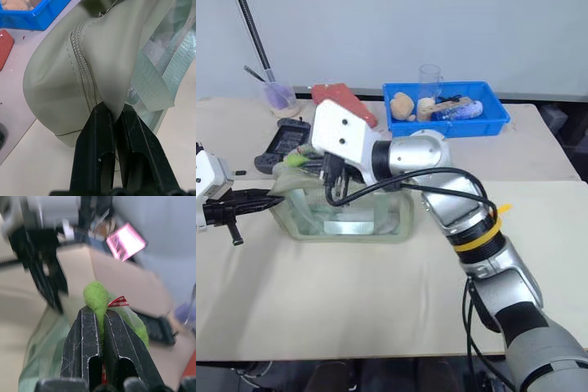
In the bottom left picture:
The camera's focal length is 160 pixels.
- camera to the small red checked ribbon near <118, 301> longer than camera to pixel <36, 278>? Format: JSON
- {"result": false}
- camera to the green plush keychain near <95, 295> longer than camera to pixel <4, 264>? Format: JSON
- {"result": false}
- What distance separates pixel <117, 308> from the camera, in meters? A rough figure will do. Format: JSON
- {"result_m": 0.10}
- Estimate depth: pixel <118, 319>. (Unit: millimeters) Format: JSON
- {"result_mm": 80}
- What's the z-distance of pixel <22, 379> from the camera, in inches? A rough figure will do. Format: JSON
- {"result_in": 8}
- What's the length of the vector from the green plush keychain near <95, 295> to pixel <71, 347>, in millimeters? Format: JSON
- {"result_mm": 34}
